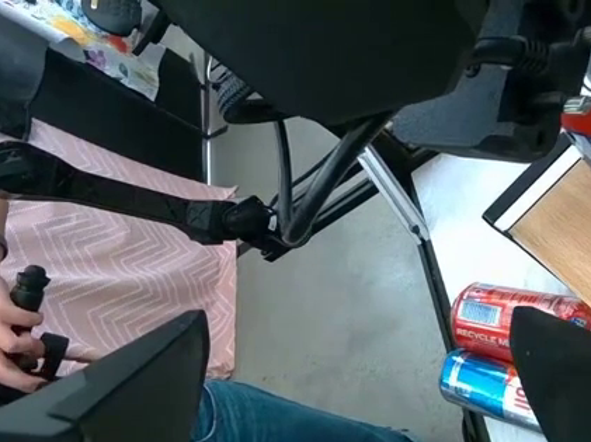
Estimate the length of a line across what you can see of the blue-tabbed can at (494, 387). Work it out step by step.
Real size ~ 4.6 cm
Opposite edges: (486, 415), (502, 364)
Size in pixels = sqrt((502 - 486)**2 + (415 - 364)**2) = 53 px
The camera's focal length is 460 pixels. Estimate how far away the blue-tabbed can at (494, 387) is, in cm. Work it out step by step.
Depth = focal length * real size / size in pixels = 460 * 4.6 / 53 = 39.9 cm
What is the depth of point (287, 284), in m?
2.005
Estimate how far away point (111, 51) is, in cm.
281.1
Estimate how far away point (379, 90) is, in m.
0.091
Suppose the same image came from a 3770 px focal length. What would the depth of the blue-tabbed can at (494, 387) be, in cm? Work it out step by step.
Depth = focal length * real size / size in pixels = 3770 * 4.6 / 53 = 327.2 cm
